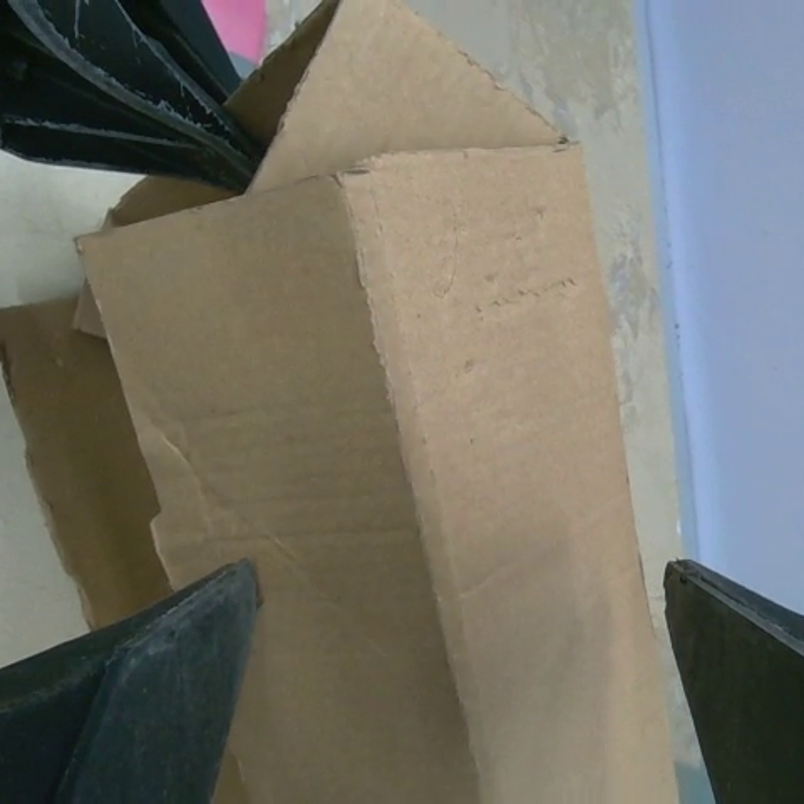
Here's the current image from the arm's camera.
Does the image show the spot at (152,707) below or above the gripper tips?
The spot at (152,707) appears below the gripper tips in the image.
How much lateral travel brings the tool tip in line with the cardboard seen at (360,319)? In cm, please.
Probably 1.6 cm to the left.
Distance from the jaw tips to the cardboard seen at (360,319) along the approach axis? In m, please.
Looks like 0.008 m.
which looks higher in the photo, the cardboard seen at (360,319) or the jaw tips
The cardboard seen at (360,319) is higher in the photo.
